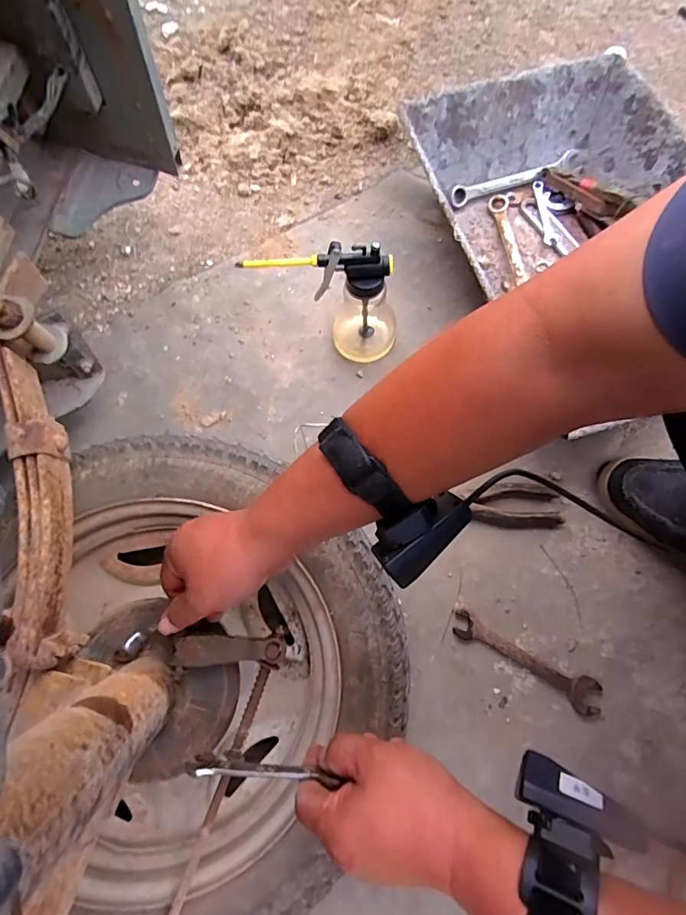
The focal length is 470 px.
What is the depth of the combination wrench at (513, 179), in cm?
67.4
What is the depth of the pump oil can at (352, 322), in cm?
54.8
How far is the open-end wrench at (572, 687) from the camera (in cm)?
49.5
